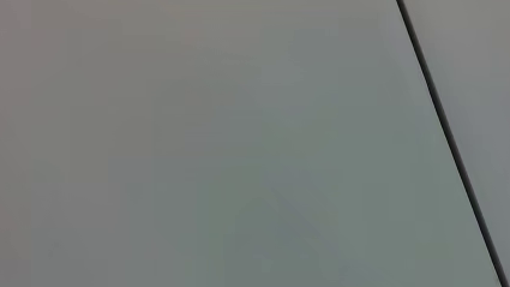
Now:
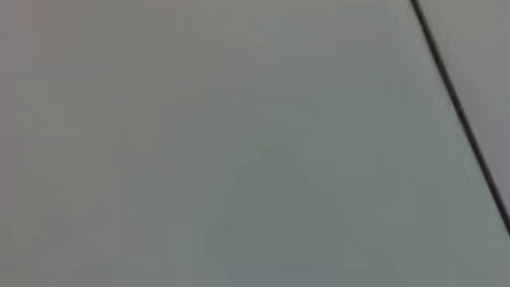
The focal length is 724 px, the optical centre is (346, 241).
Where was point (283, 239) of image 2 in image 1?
[284, 270]
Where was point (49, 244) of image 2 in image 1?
[55, 259]
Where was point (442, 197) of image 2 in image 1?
[438, 241]
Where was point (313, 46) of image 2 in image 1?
[327, 91]
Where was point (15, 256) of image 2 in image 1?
[19, 268]
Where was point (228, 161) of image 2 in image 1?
[237, 192]
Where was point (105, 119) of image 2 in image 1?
[122, 143]
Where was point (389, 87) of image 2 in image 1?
[395, 134]
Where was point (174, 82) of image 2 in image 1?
[192, 114]
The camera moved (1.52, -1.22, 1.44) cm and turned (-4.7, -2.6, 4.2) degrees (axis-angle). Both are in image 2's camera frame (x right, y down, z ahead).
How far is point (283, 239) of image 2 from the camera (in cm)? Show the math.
In image 1: (284, 270)
Lens distortion: small
With the camera's turn undone = (284, 270) rotated by (4.7, 2.6, -4.2) degrees = (317, 214)
Parallax in x = 317 - 283 = 34 px
Pixels from centre = 317 - 346 = -29 px
Depth = (focal length * move right - pixels from centre * move ahead) / parallax = (724 * 1.52 - (-29) * 1.44) / 34 = (1100.48 - (-41.76)) / 34 = 1142.24 / 34 = 33.6 cm
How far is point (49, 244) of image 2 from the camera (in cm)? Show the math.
In image 1: (55, 259)
Lens distortion: small
With the camera's turn undone = (55, 259) rotated by (4.7, 2.6, -4.2) degrees = (92, 220)
Parallax in x = 92 - 49 = 43 px
Pixels from centre = 92 - 346 = -254 px
Depth = (focal length * move right - pixels from centre * move ahead) / parallax = (724 * 1.52 - (-254) * 1.44) / 43 = (1100.48 - (-365.76)) / 43 = 1466.24 / 43 = 34.1 cm
